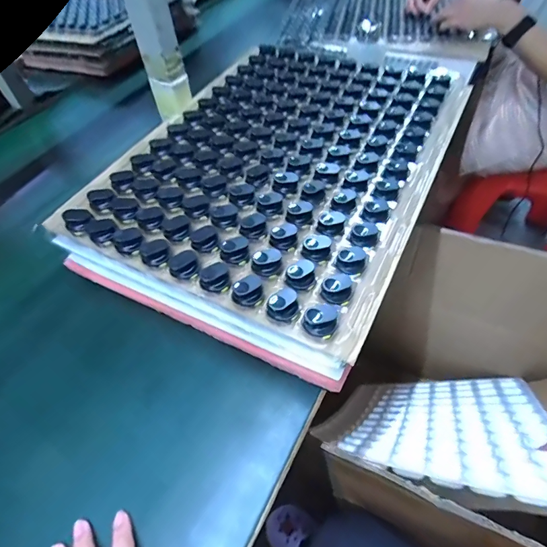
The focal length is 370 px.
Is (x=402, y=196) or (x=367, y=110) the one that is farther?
(x=367, y=110)

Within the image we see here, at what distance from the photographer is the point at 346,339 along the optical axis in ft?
1.056

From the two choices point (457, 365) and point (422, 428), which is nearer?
point (422, 428)

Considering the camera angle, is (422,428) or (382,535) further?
(422,428)

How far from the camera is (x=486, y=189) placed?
1066 millimetres

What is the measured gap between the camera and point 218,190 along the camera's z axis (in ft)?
1.431

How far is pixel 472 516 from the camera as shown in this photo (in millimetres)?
382

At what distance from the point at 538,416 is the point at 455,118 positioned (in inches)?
19.16

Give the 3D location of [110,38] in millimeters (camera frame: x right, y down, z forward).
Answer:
(-343, -495, 787)

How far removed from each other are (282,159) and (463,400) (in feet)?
1.915

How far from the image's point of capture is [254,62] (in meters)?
0.611

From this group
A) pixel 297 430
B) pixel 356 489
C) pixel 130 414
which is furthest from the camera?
pixel 356 489

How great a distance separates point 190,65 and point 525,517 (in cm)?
131.9

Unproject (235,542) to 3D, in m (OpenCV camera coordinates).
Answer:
(-0.032, 0.226, 0.314)

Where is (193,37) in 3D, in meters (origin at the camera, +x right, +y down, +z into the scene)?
(-0.230, -0.678, 1.077)

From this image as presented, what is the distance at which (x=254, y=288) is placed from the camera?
0.343 m

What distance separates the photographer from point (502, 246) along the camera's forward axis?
0.601 m

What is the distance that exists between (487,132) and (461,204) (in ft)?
0.954

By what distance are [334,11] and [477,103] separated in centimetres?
43.2

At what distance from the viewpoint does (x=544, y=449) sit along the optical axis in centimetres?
50.5

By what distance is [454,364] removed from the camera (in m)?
0.879

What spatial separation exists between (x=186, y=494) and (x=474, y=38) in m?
0.983

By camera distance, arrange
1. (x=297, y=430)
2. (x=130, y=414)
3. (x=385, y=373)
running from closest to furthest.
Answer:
(x=297, y=430)
(x=130, y=414)
(x=385, y=373)
